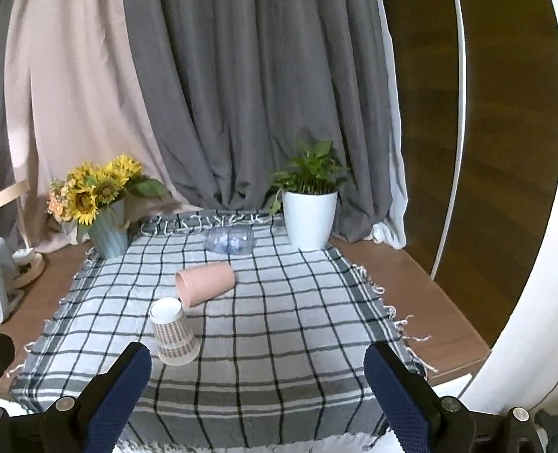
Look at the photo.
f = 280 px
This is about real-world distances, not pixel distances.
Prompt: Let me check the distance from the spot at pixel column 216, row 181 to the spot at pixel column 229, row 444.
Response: Roughly 686 millimetres.

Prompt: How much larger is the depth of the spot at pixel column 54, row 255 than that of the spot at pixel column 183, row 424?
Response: Roughly 408 millimetres.

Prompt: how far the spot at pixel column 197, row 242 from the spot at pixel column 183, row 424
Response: Roughly 519 millimetres.

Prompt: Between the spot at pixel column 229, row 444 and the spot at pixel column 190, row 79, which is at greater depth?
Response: The spot at pixel column 190, row 79.

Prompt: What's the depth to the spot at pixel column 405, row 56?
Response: Roughly 606 millimetres.

